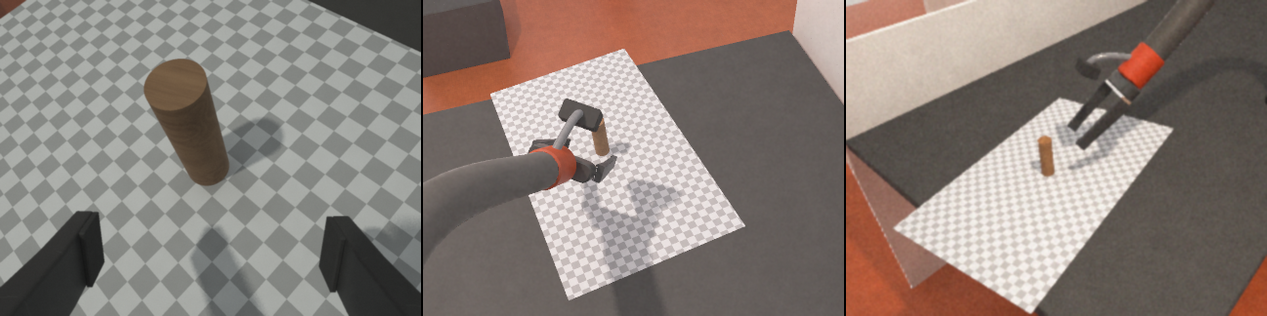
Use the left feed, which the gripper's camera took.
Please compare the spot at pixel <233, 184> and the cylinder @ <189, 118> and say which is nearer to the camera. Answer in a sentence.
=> The cylinder @ <189, 118> is in front.
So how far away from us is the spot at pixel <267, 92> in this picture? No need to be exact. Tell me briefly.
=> Depth: 24 centimetres.
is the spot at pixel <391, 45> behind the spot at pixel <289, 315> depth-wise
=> Yes
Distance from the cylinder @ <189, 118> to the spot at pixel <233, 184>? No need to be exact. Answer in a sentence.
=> It's about 8 centimetres.
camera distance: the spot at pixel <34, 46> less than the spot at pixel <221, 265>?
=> No
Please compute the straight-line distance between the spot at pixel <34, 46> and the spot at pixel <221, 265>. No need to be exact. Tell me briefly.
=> Estimated: 26 centimetres.
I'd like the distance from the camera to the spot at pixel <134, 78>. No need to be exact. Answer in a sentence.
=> That's 26 centimetres.
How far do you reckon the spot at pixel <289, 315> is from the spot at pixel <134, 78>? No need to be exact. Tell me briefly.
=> ~20 centimetres
